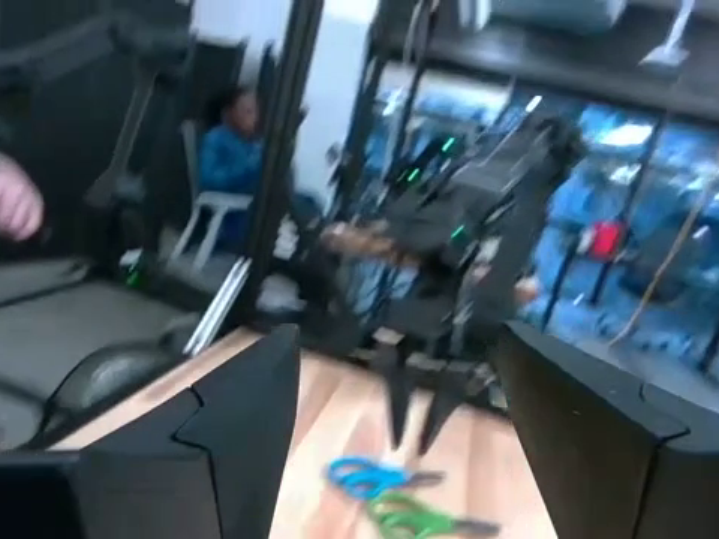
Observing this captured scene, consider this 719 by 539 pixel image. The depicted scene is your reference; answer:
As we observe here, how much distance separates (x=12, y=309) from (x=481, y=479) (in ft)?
8.283

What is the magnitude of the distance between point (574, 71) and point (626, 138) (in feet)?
2.082

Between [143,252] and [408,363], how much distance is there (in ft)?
1.842

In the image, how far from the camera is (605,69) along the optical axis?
3.532 m

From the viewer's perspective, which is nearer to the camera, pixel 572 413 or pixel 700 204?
pixel 572 413

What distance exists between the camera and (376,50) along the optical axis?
3459mm

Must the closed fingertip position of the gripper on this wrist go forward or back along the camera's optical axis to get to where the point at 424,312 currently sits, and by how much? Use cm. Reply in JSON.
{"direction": "forward", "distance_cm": 28.8}

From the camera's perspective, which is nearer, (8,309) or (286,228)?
(286,228)

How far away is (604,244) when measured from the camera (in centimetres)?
354.8

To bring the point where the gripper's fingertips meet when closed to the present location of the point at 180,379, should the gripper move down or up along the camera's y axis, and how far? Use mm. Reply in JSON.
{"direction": "down", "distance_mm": 112}

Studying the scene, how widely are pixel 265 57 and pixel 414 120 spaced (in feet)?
3.845

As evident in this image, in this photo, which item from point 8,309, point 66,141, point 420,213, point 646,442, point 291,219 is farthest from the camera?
point 66,141

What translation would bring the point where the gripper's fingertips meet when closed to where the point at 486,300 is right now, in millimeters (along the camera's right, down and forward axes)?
(97, 9, 311)

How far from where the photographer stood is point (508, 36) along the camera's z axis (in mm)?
3694

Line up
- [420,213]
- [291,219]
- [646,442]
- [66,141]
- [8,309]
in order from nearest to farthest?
[646,442]
[420,213]
[291,219]
[8,309]
[66,141]

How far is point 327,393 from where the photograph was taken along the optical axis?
25.01 inches

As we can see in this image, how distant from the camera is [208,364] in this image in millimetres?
631

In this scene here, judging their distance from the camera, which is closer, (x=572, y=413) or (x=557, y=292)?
(x=572, y=413)

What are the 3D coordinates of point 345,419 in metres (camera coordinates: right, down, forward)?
(-0.017, 0.179, 0.586)

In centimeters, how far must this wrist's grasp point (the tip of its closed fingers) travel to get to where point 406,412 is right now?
35.6

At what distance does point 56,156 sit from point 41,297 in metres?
0.773

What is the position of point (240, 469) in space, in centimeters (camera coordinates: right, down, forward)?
(-1.6, 2.8, 6.8)

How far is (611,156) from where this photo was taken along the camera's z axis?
3506 millimetres

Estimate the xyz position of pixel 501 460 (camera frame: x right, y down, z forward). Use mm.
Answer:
(169, 227, 581)

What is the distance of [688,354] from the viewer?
364.8 centimetres

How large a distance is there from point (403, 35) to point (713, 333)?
316.6cm

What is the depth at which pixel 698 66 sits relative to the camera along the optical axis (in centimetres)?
338.9
